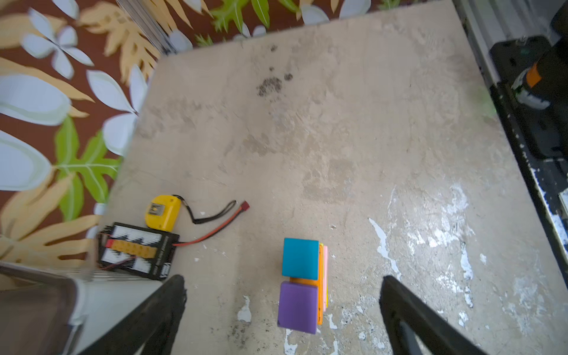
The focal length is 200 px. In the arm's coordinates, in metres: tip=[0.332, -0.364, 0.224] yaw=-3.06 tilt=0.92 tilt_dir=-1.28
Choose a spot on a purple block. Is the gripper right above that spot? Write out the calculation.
Purple block: pixel (298, 307)
Where the gripper would land: (305, 283)
Error right in the image ≈ -0.005 m
Error up in the image ≈ -0.016 m
Image right, in the arm's axes = (cos(yaw), sin(yaw)) = (cos(-3.06), sin(-3.06)) = (-0.997, -0.082)
Image up, in the arm's axes = (-sin(yaw), cos(yaw)) = (0.082, -0.997)
Move = error right · image right + error up · image up = -0.005 · (-0.997, -0.082) + (-0.016) · (0.082, -0.997) = (0.004, 0.016) m
Goal = tip + move = (0.332, -0.364) + (0.004, 0.016) = (0.336, -0.348) m
Distance to move = √(0.004² + 0.016²) = 0.016 m
Lined up (within 0.02 m)? 0.016 < 0.02, so yes
